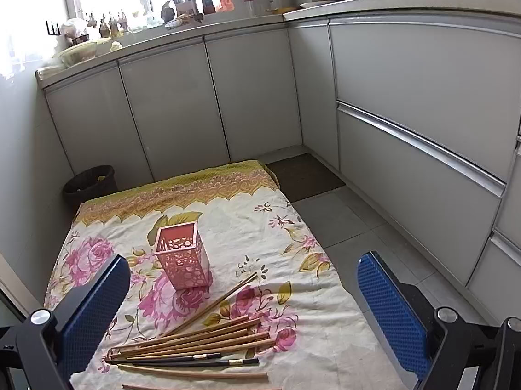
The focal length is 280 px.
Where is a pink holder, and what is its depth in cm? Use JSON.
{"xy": [182, 262], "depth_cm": 47.1}
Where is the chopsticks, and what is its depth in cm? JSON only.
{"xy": [194, 346], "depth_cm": 38.7}
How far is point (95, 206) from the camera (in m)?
0.825
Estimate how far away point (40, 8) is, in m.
1.032
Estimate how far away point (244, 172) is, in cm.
85.1
